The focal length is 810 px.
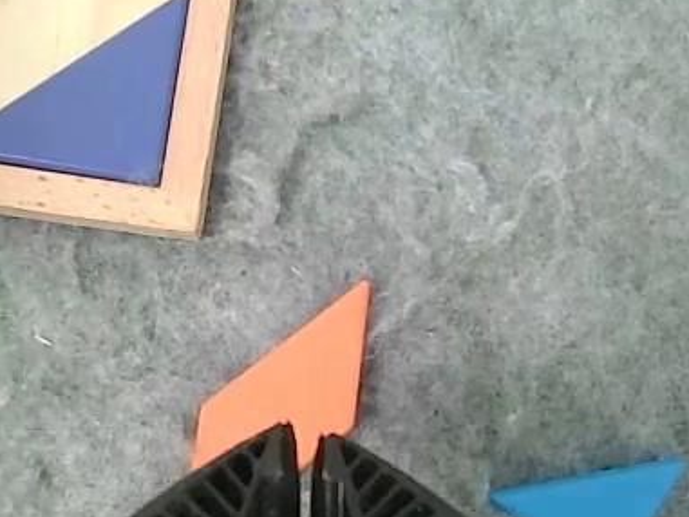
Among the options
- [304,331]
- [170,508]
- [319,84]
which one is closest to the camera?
[170,508]

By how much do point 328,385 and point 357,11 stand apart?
96 millimetres

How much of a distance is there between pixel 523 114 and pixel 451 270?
0.045 m

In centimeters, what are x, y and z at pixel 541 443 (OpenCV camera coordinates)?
(4.8, 4.5, 19.5)

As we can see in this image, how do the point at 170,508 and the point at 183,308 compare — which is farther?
the point at 183,308

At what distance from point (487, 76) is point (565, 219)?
0.042 metres

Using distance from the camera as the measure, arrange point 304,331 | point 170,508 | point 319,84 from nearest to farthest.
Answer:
point 170,508
point 304,331
point 319,84

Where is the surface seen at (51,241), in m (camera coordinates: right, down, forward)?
(-0.069, -0.004, 0.195)

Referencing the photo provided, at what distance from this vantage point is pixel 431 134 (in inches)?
8.16

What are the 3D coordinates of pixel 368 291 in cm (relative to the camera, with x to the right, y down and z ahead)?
(0.6, 0.8, 19.1)

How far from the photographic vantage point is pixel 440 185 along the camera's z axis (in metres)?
0.205

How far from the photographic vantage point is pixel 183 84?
7.70 inches

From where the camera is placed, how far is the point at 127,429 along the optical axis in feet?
0.616

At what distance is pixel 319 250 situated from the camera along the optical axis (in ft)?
0.654

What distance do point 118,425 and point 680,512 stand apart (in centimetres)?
13.7

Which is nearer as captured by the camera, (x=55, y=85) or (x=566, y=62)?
(x=55, y=85)

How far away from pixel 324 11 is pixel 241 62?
0.025 metres

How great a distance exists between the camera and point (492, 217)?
0.670 ft

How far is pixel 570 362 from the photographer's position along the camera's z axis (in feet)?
0.655

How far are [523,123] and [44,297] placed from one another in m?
0.125

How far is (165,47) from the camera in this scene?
19.7 cm

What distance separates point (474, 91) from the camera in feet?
0.692
